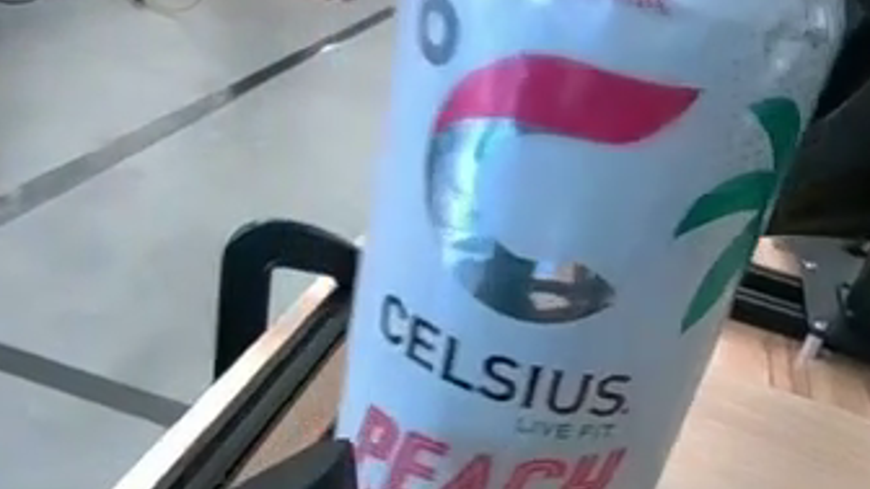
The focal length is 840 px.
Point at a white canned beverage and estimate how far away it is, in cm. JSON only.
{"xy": [622, 27], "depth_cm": 8.2}
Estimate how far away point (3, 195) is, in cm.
216.3
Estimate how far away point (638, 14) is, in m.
0.082
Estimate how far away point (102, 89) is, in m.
2.806
